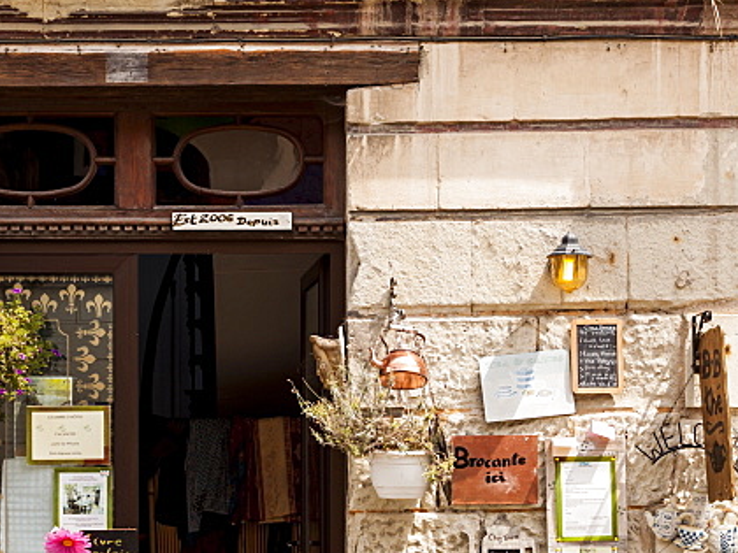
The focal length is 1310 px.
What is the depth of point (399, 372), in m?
5.64
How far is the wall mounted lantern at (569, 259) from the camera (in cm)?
580.9
